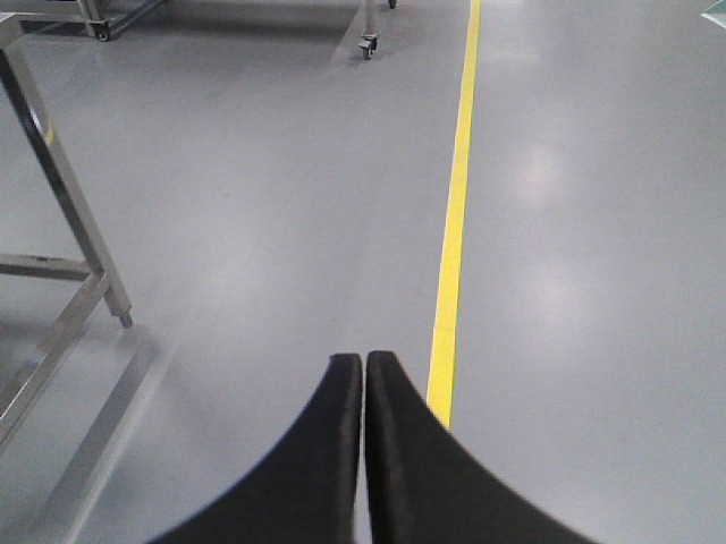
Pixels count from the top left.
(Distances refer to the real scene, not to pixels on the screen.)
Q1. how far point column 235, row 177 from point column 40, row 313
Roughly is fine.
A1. 0.8 m

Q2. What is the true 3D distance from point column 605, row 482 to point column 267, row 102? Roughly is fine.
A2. 1.9 m

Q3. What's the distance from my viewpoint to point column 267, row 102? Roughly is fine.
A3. 2.4 m

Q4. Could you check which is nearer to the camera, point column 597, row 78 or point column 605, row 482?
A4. point column 605, row 482

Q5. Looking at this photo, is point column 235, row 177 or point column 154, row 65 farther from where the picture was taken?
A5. point column 154, row 65

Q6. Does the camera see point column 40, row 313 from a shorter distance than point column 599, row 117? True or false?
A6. true

